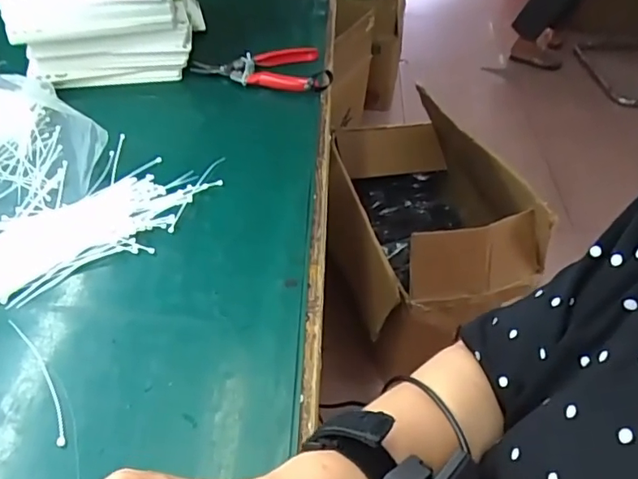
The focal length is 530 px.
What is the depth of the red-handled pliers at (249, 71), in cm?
66.4
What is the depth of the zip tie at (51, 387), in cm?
37.7
